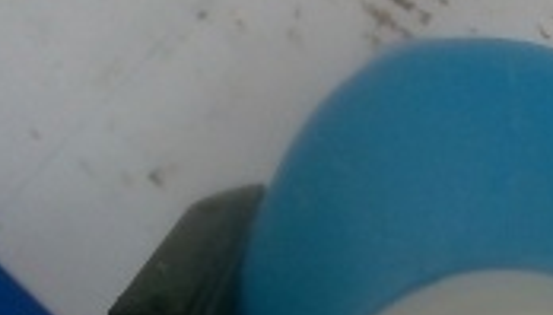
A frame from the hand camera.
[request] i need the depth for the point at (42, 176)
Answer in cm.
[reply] 33.5 centimeters.
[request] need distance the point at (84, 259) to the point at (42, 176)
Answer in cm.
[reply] 4.2 centimeters.
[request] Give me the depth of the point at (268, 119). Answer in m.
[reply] 0.316 meters.
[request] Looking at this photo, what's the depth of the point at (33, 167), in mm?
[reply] 335 millimeters.
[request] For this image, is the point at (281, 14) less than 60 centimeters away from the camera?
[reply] Yep.
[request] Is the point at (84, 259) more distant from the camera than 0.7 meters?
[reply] Nope.
